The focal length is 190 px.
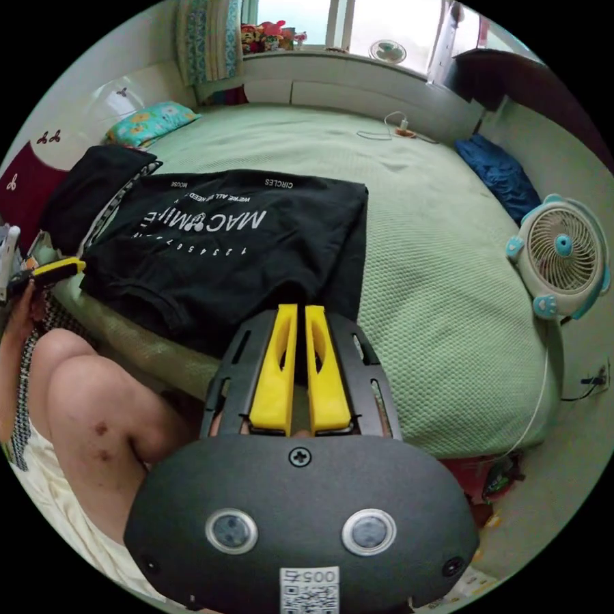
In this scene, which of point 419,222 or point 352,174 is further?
point 352,174

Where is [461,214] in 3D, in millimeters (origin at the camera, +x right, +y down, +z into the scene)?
(400, -243, 365)

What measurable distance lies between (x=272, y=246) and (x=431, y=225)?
321 mm

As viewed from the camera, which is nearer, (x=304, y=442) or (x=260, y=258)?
(x=304, y=442)

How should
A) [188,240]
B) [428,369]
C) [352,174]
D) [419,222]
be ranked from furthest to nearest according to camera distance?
[352,174], [419,222], [188,240], [428,369]

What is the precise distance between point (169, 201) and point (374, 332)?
0.463m

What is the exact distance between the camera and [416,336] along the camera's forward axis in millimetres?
233

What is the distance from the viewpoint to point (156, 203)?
30.7 cm

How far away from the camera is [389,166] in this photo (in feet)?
1.421

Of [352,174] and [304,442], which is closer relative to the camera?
[304,442]

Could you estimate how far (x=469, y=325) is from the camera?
241mm

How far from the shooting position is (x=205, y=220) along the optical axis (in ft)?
0.923

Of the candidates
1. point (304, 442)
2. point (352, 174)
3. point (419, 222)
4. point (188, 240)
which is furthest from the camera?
point (352, 174)

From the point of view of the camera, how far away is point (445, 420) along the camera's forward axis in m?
0.191

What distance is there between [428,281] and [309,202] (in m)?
0.231

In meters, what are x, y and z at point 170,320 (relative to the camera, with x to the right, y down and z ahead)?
(-0.174, 0.016, 0.206)

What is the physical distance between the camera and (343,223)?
26.5 centimetres

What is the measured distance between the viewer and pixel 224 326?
204 mm

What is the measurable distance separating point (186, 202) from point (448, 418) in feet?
1.865

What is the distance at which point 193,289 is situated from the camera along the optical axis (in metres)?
0.224

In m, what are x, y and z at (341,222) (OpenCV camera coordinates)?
(0.052, -0.126, 0.266)

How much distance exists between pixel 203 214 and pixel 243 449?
35.8 centimetres

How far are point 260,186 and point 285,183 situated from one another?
4.8cm
